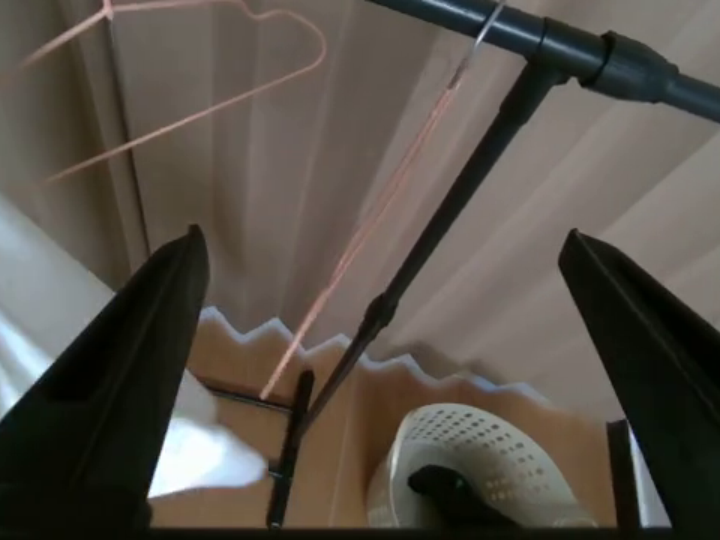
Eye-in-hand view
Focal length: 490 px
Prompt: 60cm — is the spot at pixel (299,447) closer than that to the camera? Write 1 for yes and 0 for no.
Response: 0

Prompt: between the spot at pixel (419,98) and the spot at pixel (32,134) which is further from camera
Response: spot at pixel (32,134)

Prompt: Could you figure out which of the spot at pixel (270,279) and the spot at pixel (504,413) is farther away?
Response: spot at pixel (504,413)

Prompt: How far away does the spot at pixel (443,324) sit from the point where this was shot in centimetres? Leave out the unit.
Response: 118.8

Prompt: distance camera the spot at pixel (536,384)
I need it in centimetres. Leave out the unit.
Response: 143.3

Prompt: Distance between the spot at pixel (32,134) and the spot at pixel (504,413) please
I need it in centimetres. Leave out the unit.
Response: 138.6

